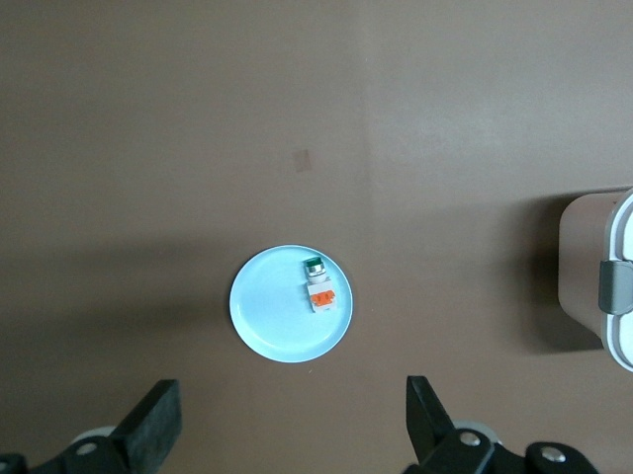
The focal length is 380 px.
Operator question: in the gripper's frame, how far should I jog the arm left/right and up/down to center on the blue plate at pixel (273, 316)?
Left 6.2 centimeters, down 9.1 centimeters.
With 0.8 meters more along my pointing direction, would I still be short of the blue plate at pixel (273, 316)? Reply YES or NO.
NO.
